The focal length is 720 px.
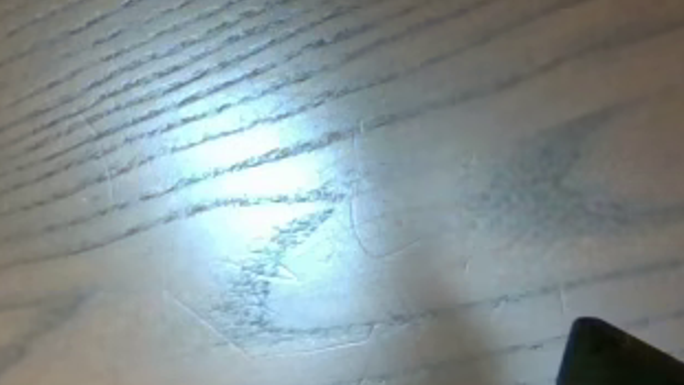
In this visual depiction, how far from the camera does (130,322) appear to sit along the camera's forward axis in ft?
0.75

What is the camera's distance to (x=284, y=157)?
19.8 cm

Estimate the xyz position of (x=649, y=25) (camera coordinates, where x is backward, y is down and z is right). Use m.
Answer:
(-0.186, -0.041, 0.073)

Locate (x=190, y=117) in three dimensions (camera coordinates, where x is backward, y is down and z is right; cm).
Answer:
(-19.0, -2.0, -4.1)

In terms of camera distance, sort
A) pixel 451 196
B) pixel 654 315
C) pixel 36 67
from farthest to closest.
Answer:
pixel 654 315 > pixel 451 196 > pixel 36 67

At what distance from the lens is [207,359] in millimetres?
237

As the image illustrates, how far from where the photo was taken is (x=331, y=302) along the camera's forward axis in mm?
227

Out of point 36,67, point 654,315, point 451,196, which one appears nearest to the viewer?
point 36,67

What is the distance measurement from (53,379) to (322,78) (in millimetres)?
143

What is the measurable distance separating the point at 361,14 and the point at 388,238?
69 millimetres

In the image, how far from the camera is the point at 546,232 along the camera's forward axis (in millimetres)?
218

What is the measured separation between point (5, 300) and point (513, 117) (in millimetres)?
163

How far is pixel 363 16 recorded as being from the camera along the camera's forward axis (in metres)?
0.18

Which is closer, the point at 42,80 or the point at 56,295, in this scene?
the point at 42,80

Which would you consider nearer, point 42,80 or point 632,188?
point 42,80

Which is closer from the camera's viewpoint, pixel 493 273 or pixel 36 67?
pixel 36 67

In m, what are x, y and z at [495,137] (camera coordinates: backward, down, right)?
(-0.200, -0.015, 0.040)

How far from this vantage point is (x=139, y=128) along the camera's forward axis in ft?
0.62

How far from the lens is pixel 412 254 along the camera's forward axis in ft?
0.72

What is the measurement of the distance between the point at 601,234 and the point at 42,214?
16.1 cm

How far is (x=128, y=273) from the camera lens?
0.22 m

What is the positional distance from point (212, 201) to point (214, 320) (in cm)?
4.5

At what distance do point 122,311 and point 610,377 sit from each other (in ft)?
0.55
